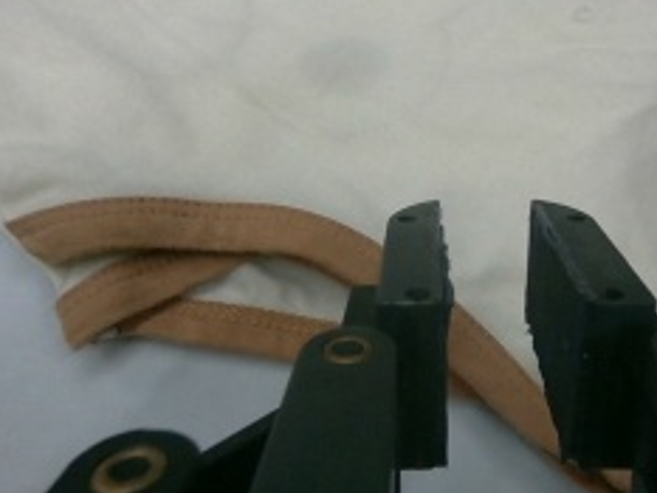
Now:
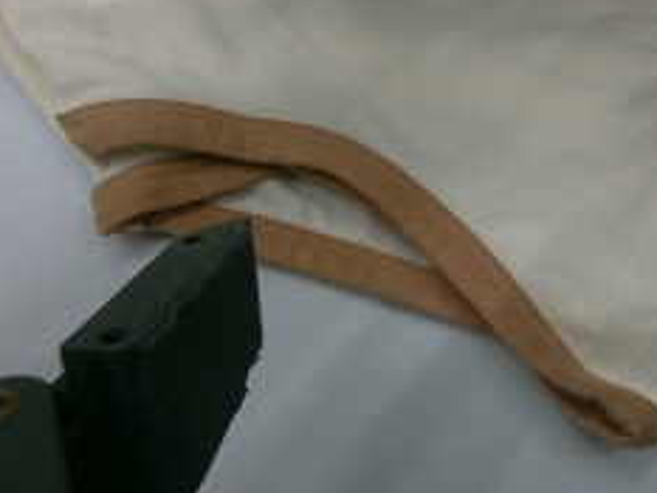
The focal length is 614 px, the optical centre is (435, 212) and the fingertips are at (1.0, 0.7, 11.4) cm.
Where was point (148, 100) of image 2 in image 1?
[105, 199]
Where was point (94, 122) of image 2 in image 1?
[50, 230]
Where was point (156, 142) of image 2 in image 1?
[120, 245]
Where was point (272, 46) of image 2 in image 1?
[227, 118]
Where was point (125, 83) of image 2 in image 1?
[77, 181]
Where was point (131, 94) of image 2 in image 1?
[85, 194]
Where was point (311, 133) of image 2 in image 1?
[281, 214]
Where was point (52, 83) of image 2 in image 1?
out of view
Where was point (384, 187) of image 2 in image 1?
[365, 267]
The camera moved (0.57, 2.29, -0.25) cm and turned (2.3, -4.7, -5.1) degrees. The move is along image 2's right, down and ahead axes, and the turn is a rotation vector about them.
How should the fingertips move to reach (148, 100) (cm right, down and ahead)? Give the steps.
Match in image 1: (105, 199)
Lens distortion: small
Without the rotation = (105, 199) rotated by (-2.3, 4.7, 5.1) degrees = (169, 198)
Shift in y = 198 − 100 = 98 px
Pixels from centre = 198 − 212 = -14 px
Depth = (focal length × move down − pixels from centre × move ahead) ÷ shift = (614 × 2.29 − (-14) × (-0.25)) ÷ 98 = (1406.06 − 3.5) ÷ 98 = 1402.56 ÷ 98 = 14.3 cm
Right of the camera = (x − centre x) × depth ÷ focal length = (148 − 435) × 14.3 ÷ 614 = -6.7 cm
Down from the camera = (y − centre y) × depth ÷ focal length = (100 − 212) × 14.3 ÷ 614 = -2.6 cm
Offset = (right, down, depth) − fingertips = (-6.7, -2.6, 14.3) − (1.0, 0.7, 11.4) = (-7.7, -3.3, 2.9) cm
Is that point where the fingertips would close? no
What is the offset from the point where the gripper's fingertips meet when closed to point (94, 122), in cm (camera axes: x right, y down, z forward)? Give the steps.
Match in image 1: (50, 230)
Lens distortion: small
Without the rotation = (50, 230) rotated by (-2.3, 4.7, 5.1) degrees = (115, 223)
Shift in y = 223 − 122 = 101 px
Pixels from centre = 223 − 212 = 11 px
Depth = (focal length × move down − pixels from centre × move ahead) ÷ shift = (614 × 2.29 − 11 × (-0.25)) ÷ 101 = (1406.06 − (-2.75)) ÷ 101 = 1408.81 ÷ 101 = 13.9 cm
Right of the camera = (x − centre x) × depth ÷ focal length = (94 − 435) × 13.9 ÷ 614 = -7.7 cm
Down from the camera = (y − centre y) × depth ÷ focal length = (122 − 212) × 13.9 ÷ 614 = -2.0 cm
Offset = (right, down, depth) − fingertips = (-7.7, -2.0, 13.9) − (1.0, 0.7, 11.4) = (-8.7, -2.7, 2.5) cm
Is that point where the fingertips would close? no
